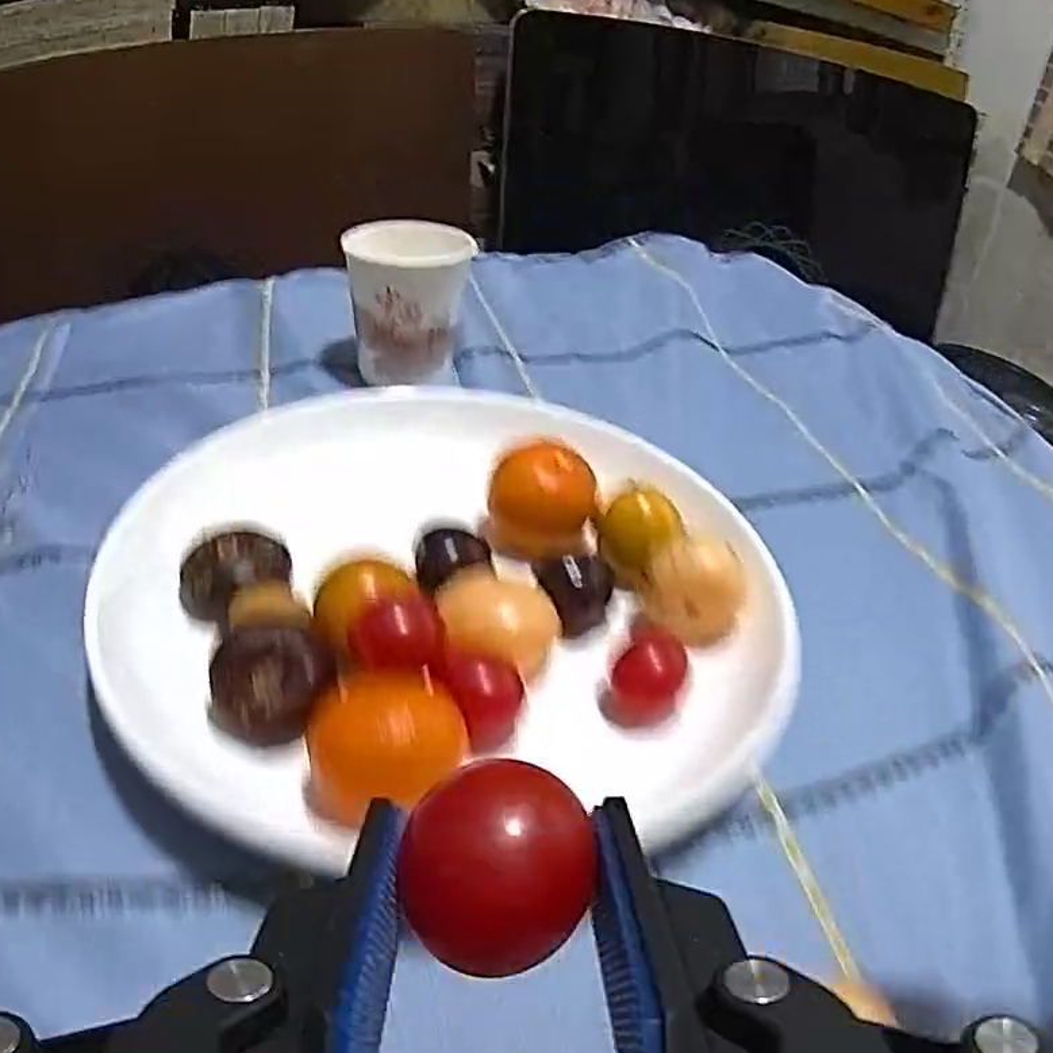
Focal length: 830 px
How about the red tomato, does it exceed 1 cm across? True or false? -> True
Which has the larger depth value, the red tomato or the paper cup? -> In terms of distance to the camera, between the red tomato and the paper cup the larger belongs to the paper cup.
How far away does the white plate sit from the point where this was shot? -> Measured from the camera, the white plate is 31.4 cm away.
